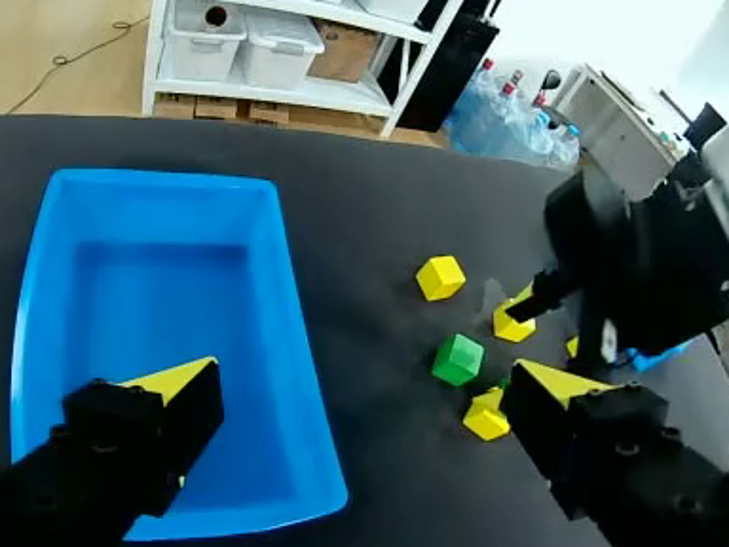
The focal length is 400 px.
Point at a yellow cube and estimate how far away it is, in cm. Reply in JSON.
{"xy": [441, 278], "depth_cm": 36.0}
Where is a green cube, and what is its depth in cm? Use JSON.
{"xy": [456, 361], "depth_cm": 30.2}
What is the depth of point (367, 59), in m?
1.713
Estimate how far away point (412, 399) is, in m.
0.298
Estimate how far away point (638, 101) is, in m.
2.150
